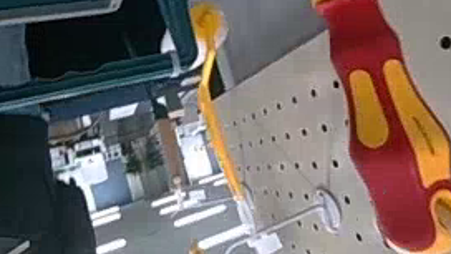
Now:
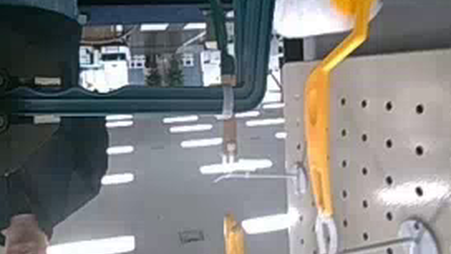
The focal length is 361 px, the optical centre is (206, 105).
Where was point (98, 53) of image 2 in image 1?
[72, 152]
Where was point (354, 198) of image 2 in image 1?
[281, 193]
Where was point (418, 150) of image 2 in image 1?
[304, 132]
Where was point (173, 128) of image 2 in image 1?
[162, 210]
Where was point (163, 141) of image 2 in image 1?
[154, 226]
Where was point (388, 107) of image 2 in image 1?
[278, 107]
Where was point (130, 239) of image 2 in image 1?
out of view
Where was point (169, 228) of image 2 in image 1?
out of view
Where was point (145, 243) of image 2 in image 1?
out of view
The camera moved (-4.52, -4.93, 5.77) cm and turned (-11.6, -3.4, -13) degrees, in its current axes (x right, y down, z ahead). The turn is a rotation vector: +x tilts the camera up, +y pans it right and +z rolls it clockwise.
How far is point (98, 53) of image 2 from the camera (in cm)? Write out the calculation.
Same point in image 1: (72, 152)
Lens distortion: small
Corrected for the turn = (72, 152) rotated by (11.6, 3.4, 13) degrees = (97, 51)
Parallax in y = 51 - 53 = -2 px, too small to triangulate
Estimated depth ≈ 694.2 cm
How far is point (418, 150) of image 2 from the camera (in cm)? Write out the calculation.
Same point in image 1: (304, 132)
Lens distortion: small
Corrected for the turn = (304, 132) rotated by (11.6, 3.4, 13) degrees = (327, 83)
Parallax in x = 327 - 418 = -91 px
Pixels from centre = 327 - 206 = 121 px
Depth = (focal length · move right - pixels from centre · move ahead) / parallax = (361 · (-4.52) - 121 · 5.77) / (-91) = (-1631.72 - 698.17) / (-91) = -2329.89 / (-91) = 25.6 cm
